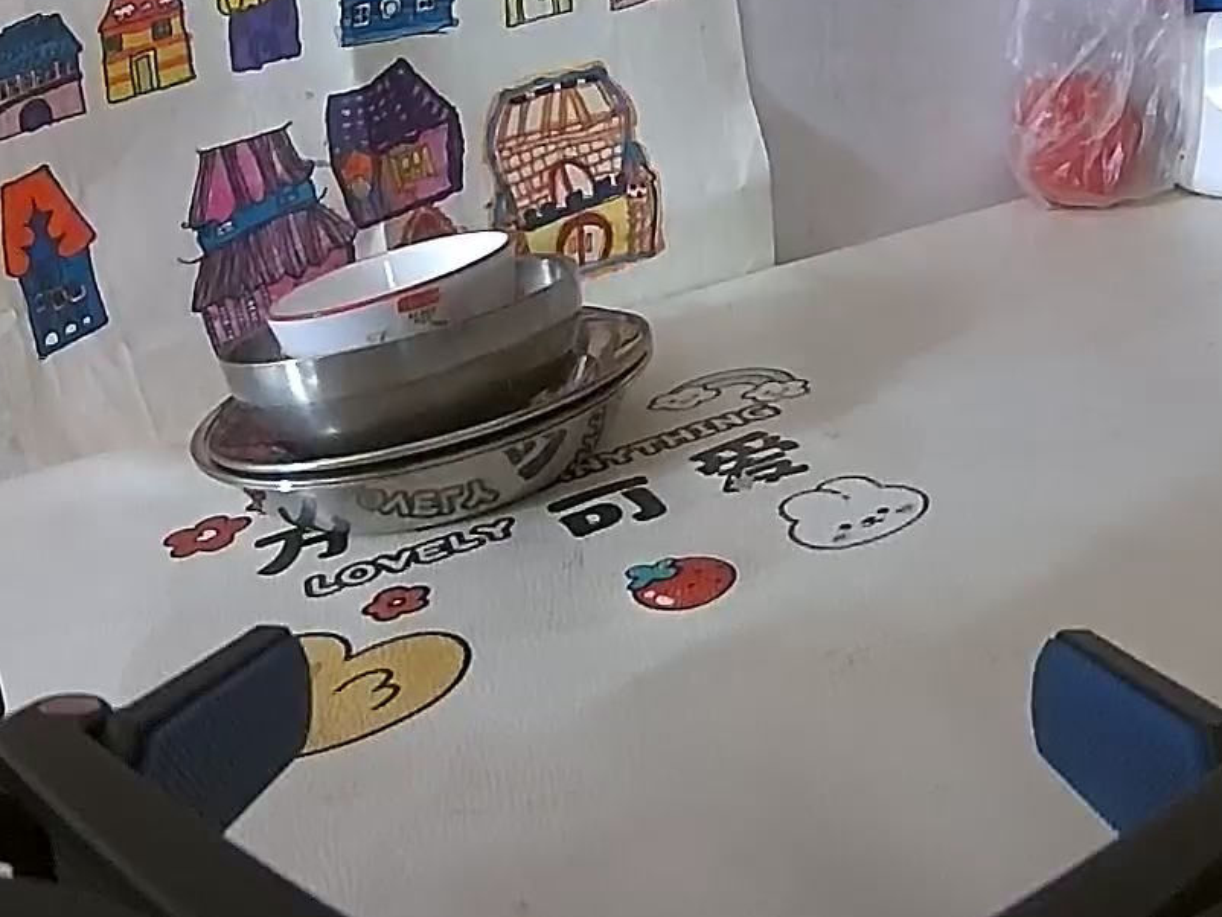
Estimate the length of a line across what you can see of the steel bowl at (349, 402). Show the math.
True size ≈ 10.9 cm
Opposite edges: (256, 412), (576, 318)
Size in pixels = √((576 - 256)² + (412 - 318)²) = 334 px
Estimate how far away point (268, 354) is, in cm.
35.0
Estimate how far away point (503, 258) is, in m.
0.357
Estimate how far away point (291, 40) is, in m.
0.459
